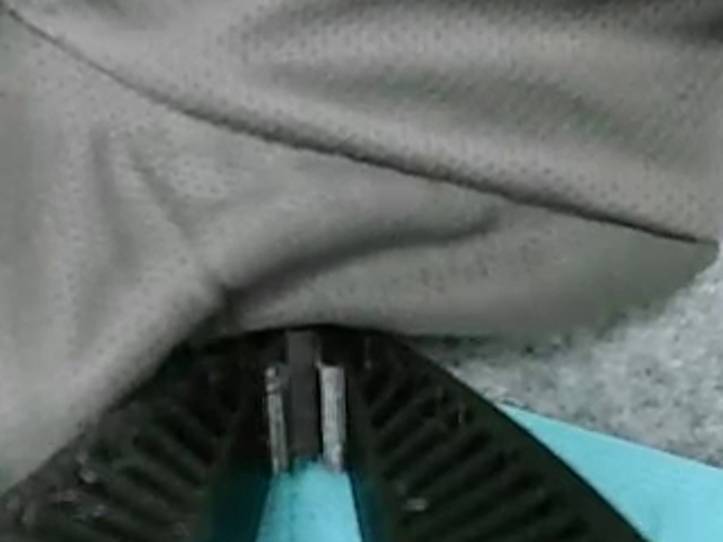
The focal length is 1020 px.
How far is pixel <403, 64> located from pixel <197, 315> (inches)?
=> 1.7 inches
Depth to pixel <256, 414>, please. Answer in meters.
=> 0.136 meters
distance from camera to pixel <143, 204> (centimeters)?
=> 13.3 centimeters
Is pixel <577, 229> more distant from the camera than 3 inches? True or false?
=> true
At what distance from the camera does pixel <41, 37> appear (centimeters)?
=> 13.1 centimeters
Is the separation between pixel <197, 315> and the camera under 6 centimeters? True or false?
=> false
